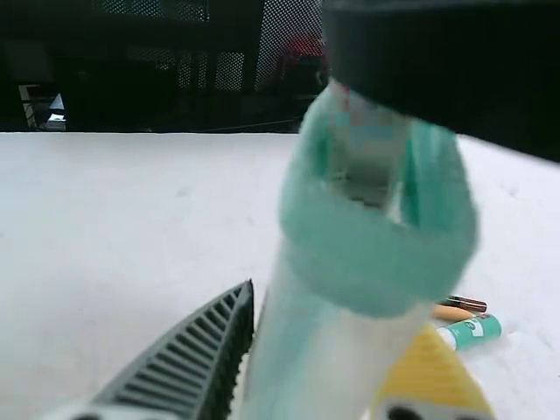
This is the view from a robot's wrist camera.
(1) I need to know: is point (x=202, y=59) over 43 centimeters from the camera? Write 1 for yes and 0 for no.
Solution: 1
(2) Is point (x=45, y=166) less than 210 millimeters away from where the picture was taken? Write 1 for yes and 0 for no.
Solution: 0
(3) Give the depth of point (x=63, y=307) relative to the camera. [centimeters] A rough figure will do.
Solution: Approximately 29 centimeters.
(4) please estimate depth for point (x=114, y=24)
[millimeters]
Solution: Approximately 541 millimeters.
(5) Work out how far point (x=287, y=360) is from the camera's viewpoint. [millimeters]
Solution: Approximately 96 millimeters.
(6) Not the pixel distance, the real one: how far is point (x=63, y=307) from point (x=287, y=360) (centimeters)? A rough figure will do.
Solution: Approximately 26 centimeters.
